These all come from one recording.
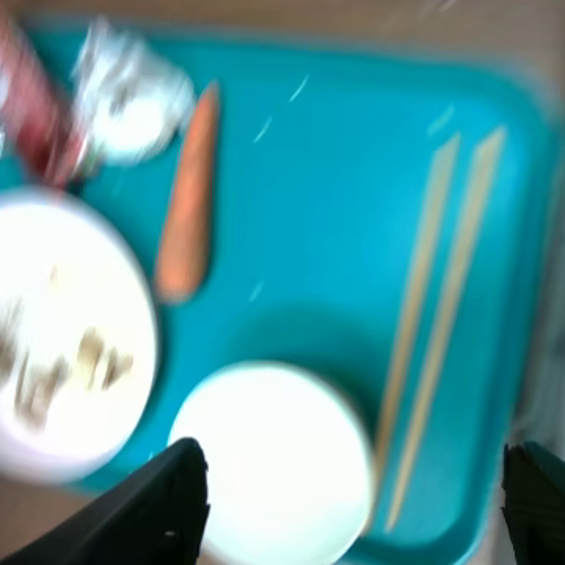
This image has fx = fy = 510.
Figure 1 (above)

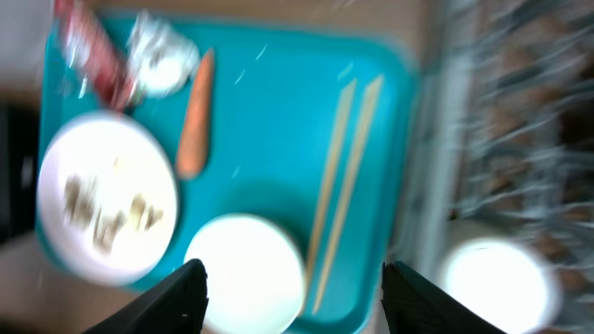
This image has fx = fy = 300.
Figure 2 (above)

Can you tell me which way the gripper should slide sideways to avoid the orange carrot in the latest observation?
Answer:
right
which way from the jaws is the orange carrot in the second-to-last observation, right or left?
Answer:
left
